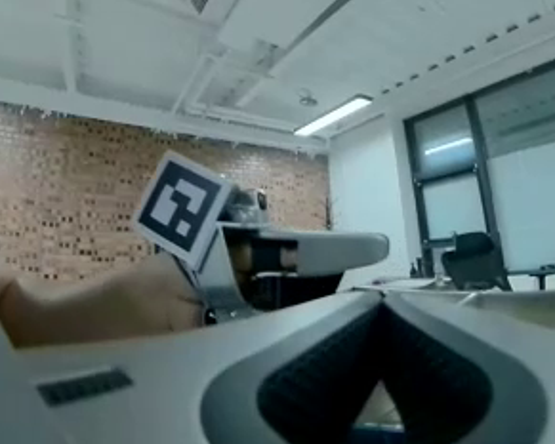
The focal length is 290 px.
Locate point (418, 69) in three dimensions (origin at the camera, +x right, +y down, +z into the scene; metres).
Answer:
(1.510, -1.700, 2.641)

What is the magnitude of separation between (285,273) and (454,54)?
10.645 feet

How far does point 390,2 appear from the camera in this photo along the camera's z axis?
1.700 metres

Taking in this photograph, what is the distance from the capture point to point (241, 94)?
10.846 feet

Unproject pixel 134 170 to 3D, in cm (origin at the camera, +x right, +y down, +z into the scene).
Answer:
(-173.4, -54.0, 354.3)

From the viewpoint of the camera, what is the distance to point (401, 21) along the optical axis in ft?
6.232

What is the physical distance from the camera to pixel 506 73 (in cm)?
208.7

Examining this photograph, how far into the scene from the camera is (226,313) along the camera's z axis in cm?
23.0

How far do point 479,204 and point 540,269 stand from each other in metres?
0.956

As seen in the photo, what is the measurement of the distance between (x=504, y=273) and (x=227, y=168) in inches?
133.86

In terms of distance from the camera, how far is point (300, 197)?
428.3cm

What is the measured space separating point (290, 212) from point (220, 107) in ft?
5.576

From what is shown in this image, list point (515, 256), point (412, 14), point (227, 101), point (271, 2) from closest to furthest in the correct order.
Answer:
point (271, 2) < point (412, 14) < point (515, 256) < point (227, 101)

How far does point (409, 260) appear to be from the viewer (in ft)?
10.676

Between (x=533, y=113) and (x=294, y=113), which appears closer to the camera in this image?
(x=533, y=113)

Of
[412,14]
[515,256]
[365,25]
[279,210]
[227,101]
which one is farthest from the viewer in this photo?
[279,210]

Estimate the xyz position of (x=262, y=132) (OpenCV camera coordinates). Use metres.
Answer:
(-0.254, -1.234, 4.047)

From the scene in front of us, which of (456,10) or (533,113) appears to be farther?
(533,113)

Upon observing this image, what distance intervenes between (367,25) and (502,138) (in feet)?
6.307

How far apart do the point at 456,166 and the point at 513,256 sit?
1.213 meters

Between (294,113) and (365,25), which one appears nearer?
(365,25)

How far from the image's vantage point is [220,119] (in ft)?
12.616

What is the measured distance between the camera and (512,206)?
2348mm
